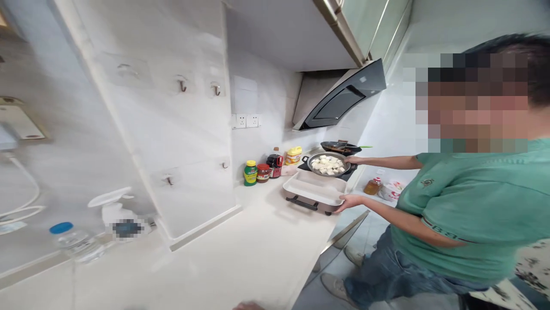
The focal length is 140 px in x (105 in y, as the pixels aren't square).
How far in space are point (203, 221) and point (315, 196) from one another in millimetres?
532

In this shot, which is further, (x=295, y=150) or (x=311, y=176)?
(x=295, y=150)

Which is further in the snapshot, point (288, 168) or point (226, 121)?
point (288, 168)

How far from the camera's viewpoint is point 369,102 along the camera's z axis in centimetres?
142.4

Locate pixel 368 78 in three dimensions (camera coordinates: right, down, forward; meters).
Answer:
(0.518, -0.582, 0.811)

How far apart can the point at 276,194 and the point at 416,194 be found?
1.972 ft

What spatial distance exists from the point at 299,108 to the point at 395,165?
77.4 centimetres

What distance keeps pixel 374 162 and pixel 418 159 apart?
189mm

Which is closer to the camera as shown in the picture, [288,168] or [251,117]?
[251,117]

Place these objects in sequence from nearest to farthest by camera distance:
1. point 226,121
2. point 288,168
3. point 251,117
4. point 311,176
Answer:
point 226,121, point 251,117, point 311,176, point 288,168

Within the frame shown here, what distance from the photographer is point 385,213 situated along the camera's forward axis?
0.529 metres

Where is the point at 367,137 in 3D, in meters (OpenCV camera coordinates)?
(0.952, -0.251, 1.519)

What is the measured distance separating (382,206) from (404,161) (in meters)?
0.421

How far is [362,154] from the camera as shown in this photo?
147.3 cm

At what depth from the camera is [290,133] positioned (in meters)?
1.160

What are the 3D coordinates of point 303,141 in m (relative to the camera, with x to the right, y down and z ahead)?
(0.245, -0.177, 1.424)

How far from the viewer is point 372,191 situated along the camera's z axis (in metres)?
2.248

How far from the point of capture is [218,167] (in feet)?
1.591

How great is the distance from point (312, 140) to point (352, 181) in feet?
2.431

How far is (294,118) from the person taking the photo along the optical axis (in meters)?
1.051

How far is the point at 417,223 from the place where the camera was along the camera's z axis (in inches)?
17.13

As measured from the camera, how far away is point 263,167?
919 millimetres

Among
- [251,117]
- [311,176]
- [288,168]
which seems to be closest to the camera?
[251,117]
